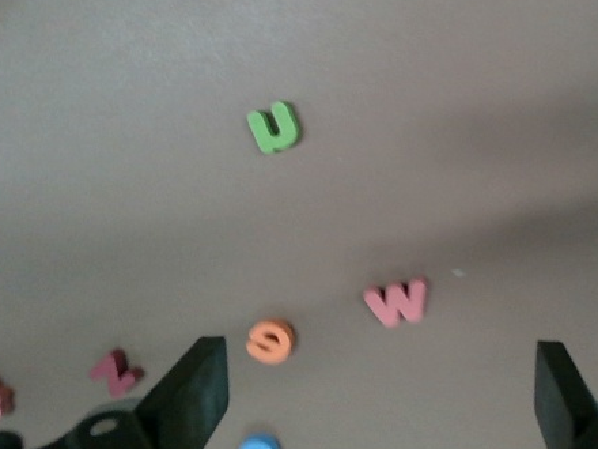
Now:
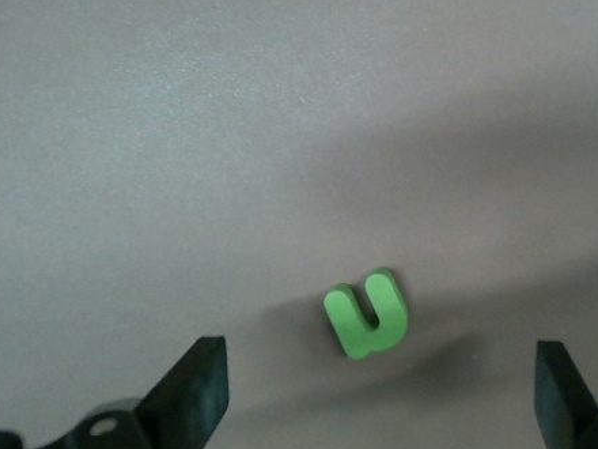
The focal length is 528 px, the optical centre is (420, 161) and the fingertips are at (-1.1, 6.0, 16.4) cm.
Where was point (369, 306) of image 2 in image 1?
[274, 122]
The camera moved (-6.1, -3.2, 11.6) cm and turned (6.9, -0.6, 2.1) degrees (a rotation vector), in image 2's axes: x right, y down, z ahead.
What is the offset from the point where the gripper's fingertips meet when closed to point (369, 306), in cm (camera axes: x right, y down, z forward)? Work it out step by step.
In image 1: (274, 122)
Lens distortion: small
Without the rotation = (274, 122) rotated by (-6.9, 0.6, -2.1) degrees = (280, 191)
Shift in y = 191 - 306 = -115 px
Pixels from centre = 191 - 161 = 30 px
Depth = (focal length * move down - pixels from centre * move ahead) / shift = (528 * (-3.2) - 30 * 11.6) / (-115) = (-1689.6 - 348) / (-115) = -2037.6 / (-115) = 17.7 cm
Right of the camera = (x - centre x) * depth / focal length = (369 - 420) * 17.7 / 528 = -1.7 cm
Down from the camera = (y - centre y) * depth / focal length = (306 - 161) * 17.7 / 528 = 4.9 cm
From the fingertips = (right, down, depth) - fingertips = (-1.7, 4.9, 17.7) - (-1.1, 6.0, 16.4) = (-0.6, -1.1, 1.3) cm
Between the fingers? maybe
